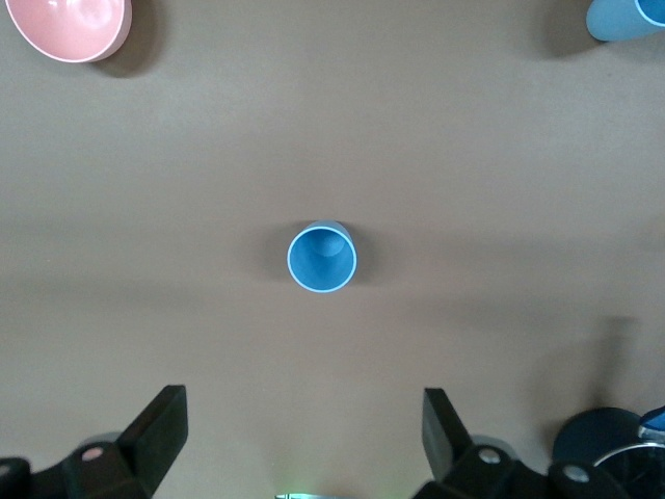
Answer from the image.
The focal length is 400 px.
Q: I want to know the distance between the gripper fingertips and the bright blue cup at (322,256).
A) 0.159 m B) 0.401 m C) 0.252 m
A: B
